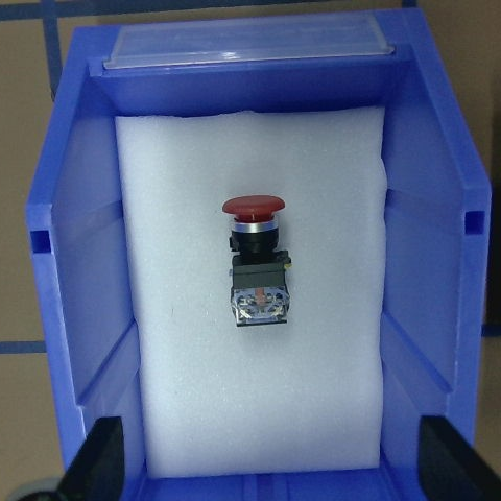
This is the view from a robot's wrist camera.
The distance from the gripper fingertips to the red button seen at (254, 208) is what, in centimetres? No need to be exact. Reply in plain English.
Distance from the claw tips to the red button seen at (254, 208) is estimated at 15 centimetres.
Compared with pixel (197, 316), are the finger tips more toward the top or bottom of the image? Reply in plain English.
The finger tips are closer to the bottom edge than pixel (197, 316).
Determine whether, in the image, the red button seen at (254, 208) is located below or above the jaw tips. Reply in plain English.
The red button seen at (254, 208) appears above the jaw tips in the image.
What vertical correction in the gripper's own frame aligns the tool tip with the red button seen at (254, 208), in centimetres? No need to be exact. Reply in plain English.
The up/down offset of the red button seen at (254, 208) from the tool axis, in the tool frame, is 7 centimetres up.
